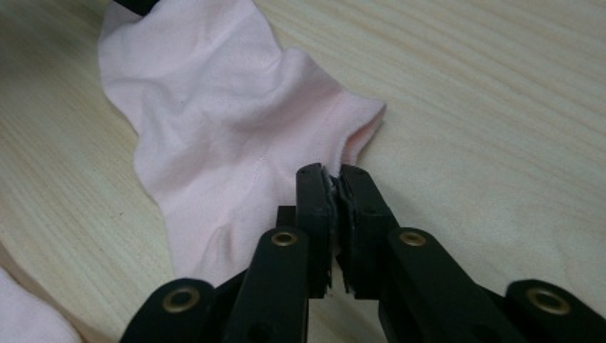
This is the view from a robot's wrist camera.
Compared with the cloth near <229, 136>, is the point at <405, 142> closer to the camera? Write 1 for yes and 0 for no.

0

